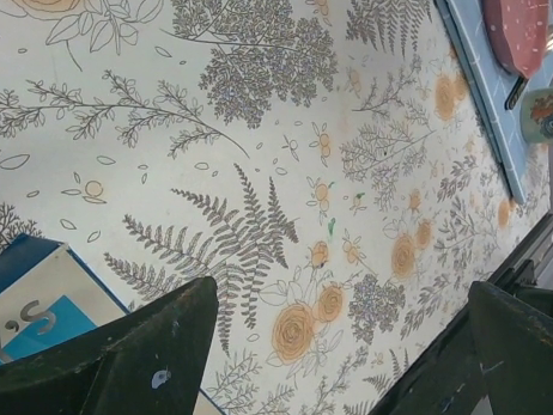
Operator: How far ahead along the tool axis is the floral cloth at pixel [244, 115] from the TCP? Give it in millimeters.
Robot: approximately 147 millimeters
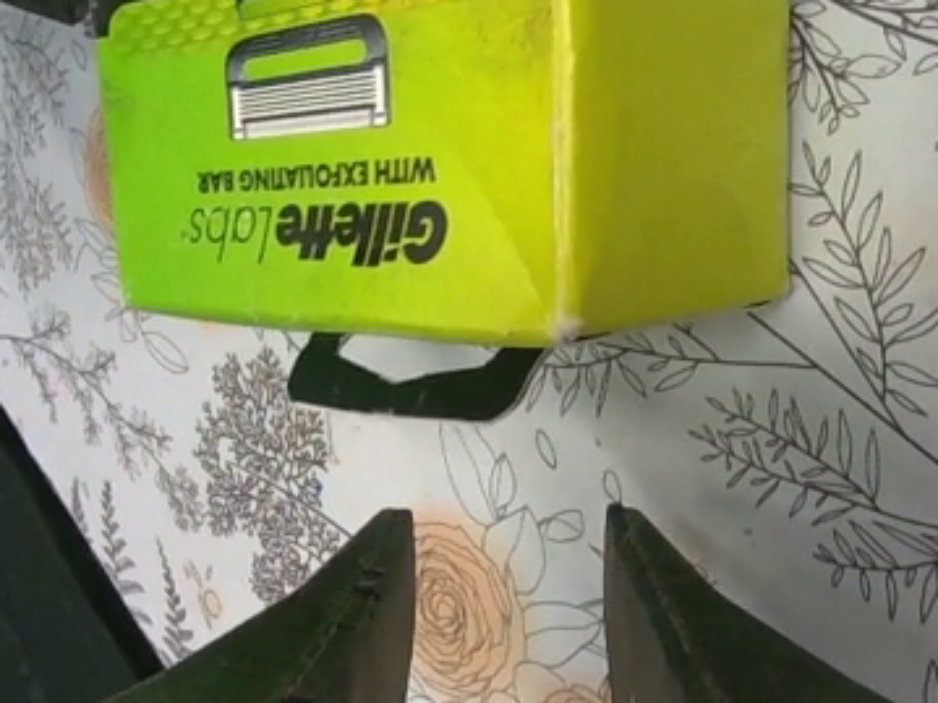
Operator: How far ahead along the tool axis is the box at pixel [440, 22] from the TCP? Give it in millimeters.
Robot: approximately 30 millimeters
